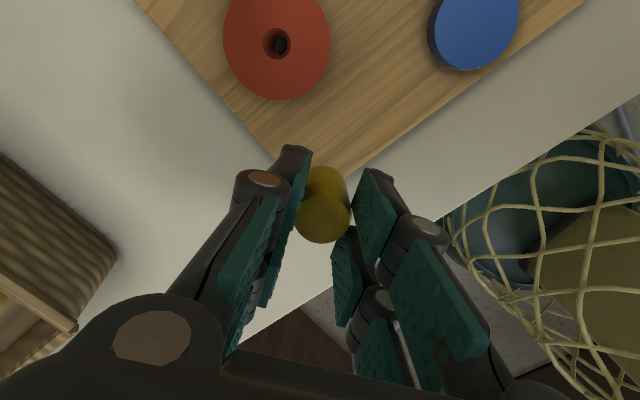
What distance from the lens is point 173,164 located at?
24.2 centimetres

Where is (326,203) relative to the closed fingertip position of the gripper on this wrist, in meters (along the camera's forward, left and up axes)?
(0.002, -0.002, 0.009)

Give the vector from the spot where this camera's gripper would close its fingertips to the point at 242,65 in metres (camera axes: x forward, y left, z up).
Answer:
(0.038, 0.043, 0.084)

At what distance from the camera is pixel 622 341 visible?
2.057ft

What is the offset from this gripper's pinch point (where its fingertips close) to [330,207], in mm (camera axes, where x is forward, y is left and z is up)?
(3, -4, 8)

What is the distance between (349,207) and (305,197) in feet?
0.066

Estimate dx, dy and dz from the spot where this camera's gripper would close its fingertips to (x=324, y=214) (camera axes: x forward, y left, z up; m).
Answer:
(0.004, -0.001, 0.004)

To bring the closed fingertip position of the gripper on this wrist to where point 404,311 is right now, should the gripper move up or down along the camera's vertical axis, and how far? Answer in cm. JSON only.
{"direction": "down", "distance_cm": 1.9}

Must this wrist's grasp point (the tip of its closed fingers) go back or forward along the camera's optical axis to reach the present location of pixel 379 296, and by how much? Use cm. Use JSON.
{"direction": "back", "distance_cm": 2.5}

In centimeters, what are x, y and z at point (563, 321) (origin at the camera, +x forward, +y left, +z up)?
(132.7, -105.6, -52.7)

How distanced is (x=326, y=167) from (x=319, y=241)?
4.1 cm

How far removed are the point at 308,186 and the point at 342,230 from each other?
0.082 feet

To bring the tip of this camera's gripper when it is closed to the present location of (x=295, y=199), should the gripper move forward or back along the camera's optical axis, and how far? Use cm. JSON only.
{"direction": "back", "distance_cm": 3.5}

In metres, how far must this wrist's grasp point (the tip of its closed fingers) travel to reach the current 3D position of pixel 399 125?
0.118

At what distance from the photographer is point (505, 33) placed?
0.583 ft

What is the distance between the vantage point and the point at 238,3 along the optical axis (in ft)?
0.510

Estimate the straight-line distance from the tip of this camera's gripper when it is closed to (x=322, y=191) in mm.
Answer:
15

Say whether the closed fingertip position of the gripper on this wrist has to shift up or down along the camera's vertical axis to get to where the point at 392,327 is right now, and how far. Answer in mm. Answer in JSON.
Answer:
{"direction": "down", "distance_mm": 29}

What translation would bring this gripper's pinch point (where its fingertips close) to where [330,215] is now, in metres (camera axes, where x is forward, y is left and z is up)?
(0.004, -0.004, 0.004)

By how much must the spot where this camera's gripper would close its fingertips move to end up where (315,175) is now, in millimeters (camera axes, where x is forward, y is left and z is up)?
(20, 3, 23)
